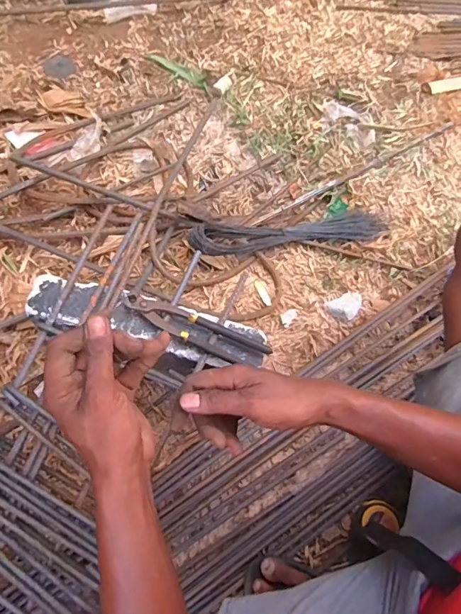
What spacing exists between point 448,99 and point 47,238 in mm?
1068

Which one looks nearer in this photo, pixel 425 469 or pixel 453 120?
pixel 425 469

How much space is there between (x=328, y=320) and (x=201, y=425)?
54.2 centimetres

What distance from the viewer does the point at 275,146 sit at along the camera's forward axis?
1.090m

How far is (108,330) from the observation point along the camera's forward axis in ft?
1.206

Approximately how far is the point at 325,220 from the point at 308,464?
0.556 meters

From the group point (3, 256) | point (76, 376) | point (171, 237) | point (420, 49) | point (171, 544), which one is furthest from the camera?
point (420, 49)

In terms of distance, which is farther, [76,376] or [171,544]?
[171,544]

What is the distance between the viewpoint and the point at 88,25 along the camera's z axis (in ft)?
4.007

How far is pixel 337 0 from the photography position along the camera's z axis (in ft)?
4.142

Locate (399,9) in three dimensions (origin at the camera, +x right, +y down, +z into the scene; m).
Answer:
(0.497, -0.875, 1.266)

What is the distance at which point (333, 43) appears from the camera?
1196 millimetres

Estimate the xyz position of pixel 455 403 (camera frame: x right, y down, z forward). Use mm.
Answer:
(282, 121, 539)

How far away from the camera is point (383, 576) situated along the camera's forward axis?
505 millimetres

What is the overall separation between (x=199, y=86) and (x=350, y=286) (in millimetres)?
671

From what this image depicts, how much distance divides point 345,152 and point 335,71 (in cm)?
25.3

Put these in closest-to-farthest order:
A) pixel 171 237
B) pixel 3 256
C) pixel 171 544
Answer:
1. pixel 171 544
2. pixel 3 256
3. pixel 171 237

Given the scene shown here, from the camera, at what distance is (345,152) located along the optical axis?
107.1 centimetres

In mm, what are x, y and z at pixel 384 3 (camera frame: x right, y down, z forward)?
(454, -899, 1273)

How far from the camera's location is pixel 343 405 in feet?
1.356

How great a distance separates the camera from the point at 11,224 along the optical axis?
91.7 centimetres

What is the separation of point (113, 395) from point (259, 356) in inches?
12.89

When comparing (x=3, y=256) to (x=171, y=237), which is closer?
(x=3, y=256)
